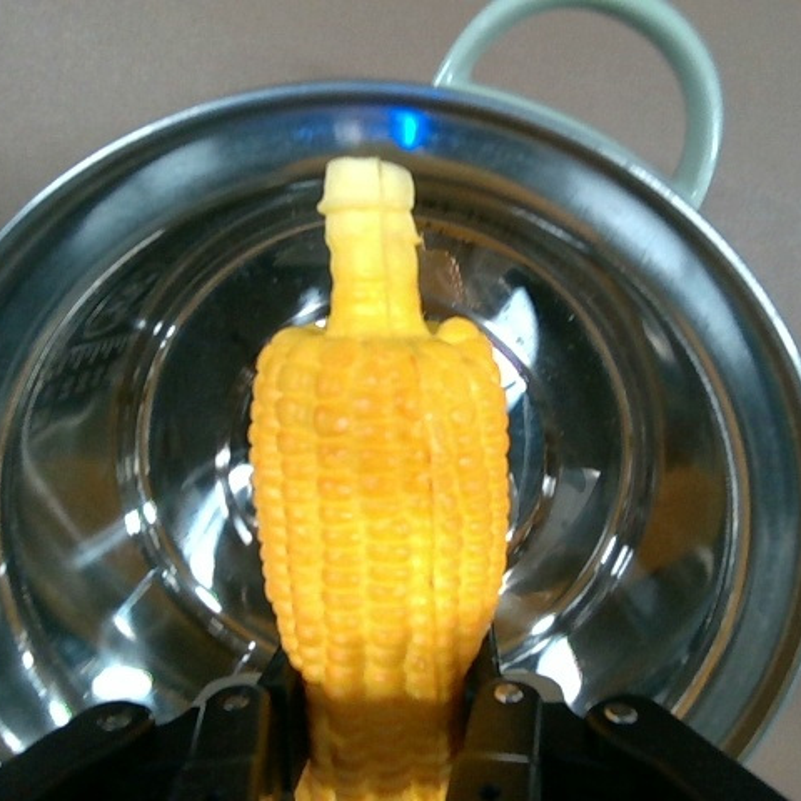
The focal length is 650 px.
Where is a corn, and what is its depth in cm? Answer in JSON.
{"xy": [377, 413], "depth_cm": 11.3}
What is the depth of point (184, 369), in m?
0.237
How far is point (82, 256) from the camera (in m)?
0.154
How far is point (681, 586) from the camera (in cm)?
20.2
